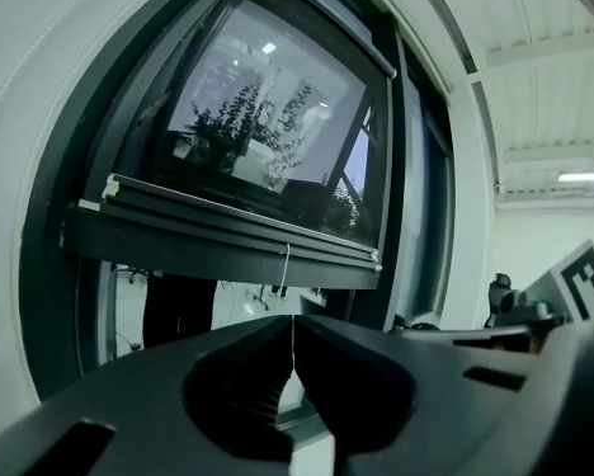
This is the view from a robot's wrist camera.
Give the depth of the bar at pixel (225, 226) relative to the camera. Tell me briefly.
Looks like 12.0in.
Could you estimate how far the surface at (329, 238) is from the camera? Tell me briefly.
17.5in or so.
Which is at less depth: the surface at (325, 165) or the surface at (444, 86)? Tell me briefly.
The surface at (325, 165), by the look of it.
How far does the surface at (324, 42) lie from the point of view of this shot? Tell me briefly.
Approximately 16.2in.
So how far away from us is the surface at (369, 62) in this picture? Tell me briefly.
The surface at (369, 62) sits about 21.0in away.
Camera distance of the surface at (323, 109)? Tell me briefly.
Around 16.7in.
